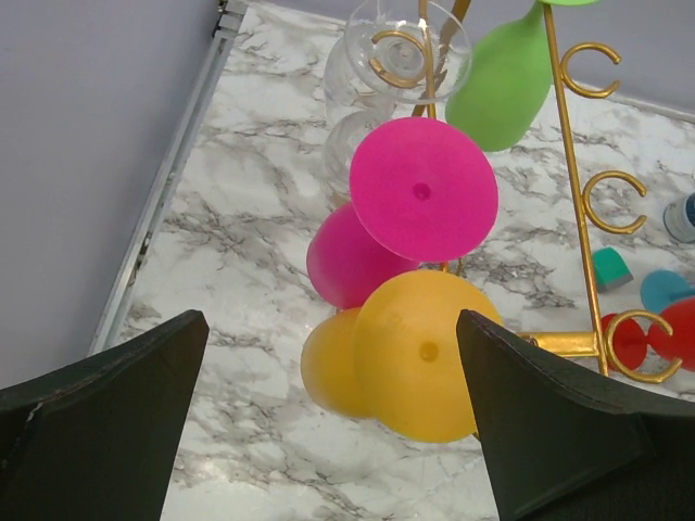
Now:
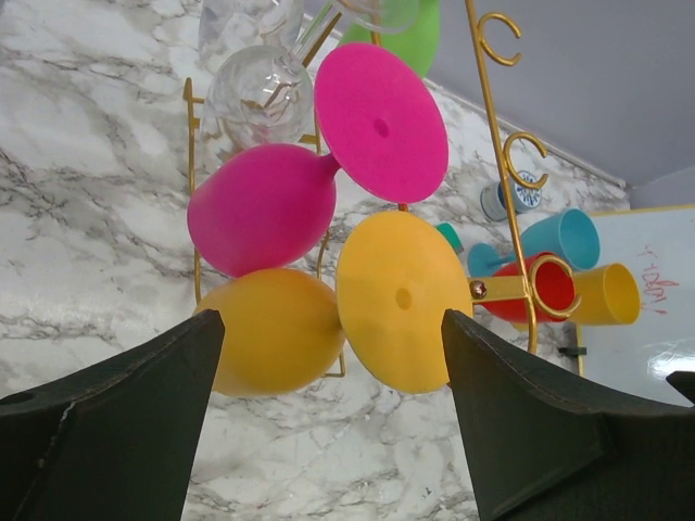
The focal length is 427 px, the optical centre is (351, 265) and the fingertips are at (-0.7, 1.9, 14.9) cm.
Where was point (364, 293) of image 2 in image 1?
[384, 346]
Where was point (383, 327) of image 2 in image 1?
[401, 377]
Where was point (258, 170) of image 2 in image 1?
[346, 225]
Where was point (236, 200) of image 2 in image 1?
[330, 250]
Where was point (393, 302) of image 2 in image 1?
[416, 354]
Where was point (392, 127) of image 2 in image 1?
[435, 189]
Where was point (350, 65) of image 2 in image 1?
[389, 140]
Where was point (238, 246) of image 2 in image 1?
[336, 287]
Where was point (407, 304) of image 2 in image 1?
[433, 357]
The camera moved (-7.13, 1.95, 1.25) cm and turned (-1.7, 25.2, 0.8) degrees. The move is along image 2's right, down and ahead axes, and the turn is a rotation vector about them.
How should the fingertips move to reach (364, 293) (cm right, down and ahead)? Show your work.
Same point in image 1: (384, 346)
Lens distortion: small
Without the rotation = (384, 346) rotated by (1.7, -25.2, -0.8) degrees = (190, 338)
Shift in x = 190 - 364 = -174 px
Pixels from centre = 190 - 351 = -161 px
Depth = (focal length · move right - pixels from centre · move ahead) / shift = (427 · (-7.13) - (-161) · 1.25) / (-174) = (-3044.51 - (-201.25)) / (-174) = -2843.26 / (-174) = 16.3 cm
Right of the camera = (x - centre x) · depth / focal length = (364 - 351) · 16.3 / 427 = 0.5 cm
Down from the camera = (y - centre y) · depth / focal length = (293 - 265) · 16.3 / 427 = 1.1 cm
From the fingertips = (right, down, depth) - fingertips = (0.5, 1.1, 16.3) - (-0.7, 1.9, 14.9) = (1.2, -0.8, 1.4) cm
Between the fingers? no
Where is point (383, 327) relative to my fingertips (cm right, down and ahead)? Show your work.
Same point in image 1: (401, 377)
Lens distortion: small
Without the rotation = (401, 377) rotated by (1.7, -25.2, -0.8) degrees = (210, 369)
Shift in x = 210 - 383 = -173 px
Pixels from centre = 210 - 351 = -141 px
Depth = (focal length · move right - pixels from centre · move ahead) / shift = (427 · (-7.13) - (-141) · 1.25) / (-173) = (-3044.51 - (-176.25)) / (-173) = -2868.26 / (-173) = 16.6 cm
Right of the camera = (x - centre x) · depth / focal length = (383 - 351) · 16.6 / 427 = 1.2 cm
Down from the camera = (y - centre y) · depth / focal length = (327 - 265) · 16.6 / 427 = 2.4 cm
From the fingertips = (right, down, depth) - fingertips = (1.2, 2.4, 16.6) - (-0.7, 1.9, 14.9) = (1.9, 0.5, 1.7) cm
Between the fingers? maybe
